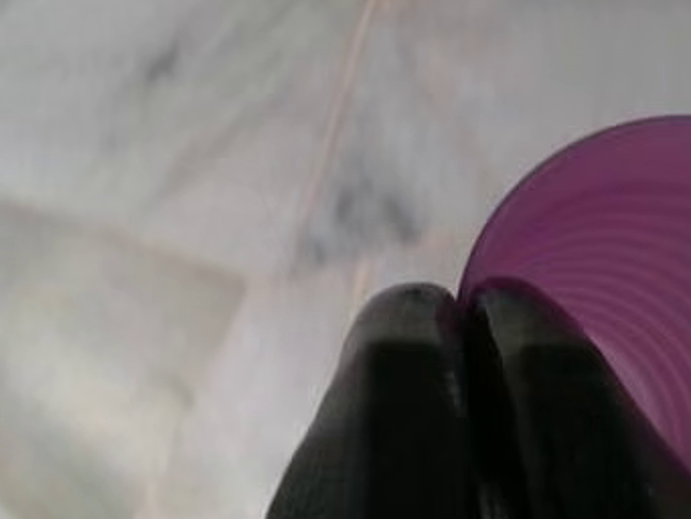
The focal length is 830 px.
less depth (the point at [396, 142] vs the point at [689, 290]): point at [689, 290]
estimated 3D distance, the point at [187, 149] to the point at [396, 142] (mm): 183
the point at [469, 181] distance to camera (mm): 689
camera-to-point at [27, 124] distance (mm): 767
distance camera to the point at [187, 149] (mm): 727
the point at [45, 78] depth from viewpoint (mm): 774
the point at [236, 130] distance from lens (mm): 723
